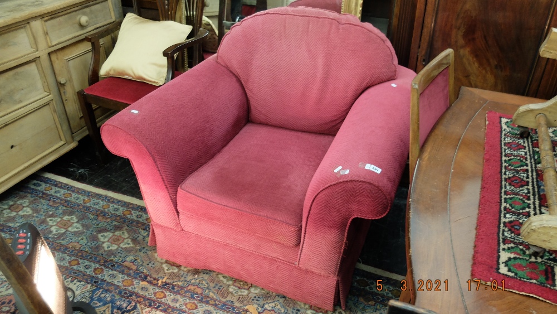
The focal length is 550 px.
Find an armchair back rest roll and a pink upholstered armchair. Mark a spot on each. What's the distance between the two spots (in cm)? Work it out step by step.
Armchair back rest roll: at (305, 65), depth ≈ 206.0 cm
Pink upholstered armchair: at (273, 152), depth ≈ 199.1 cm
Difference in the image plane ≈ 34.6 cm
Depth difference = 206.0 − 199.1 = 6.9 cm
Total distance = √(difference in the image plane² + depth difference²) = √(34.6² + 6.9²) = 35.3 cm
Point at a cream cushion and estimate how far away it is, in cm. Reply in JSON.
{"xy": [143, 49], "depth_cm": 250.7}
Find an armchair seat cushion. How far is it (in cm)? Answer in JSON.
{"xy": [255, 183], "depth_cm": 183.7}
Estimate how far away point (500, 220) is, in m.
1.265
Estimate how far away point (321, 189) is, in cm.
161.6
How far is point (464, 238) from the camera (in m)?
1.240
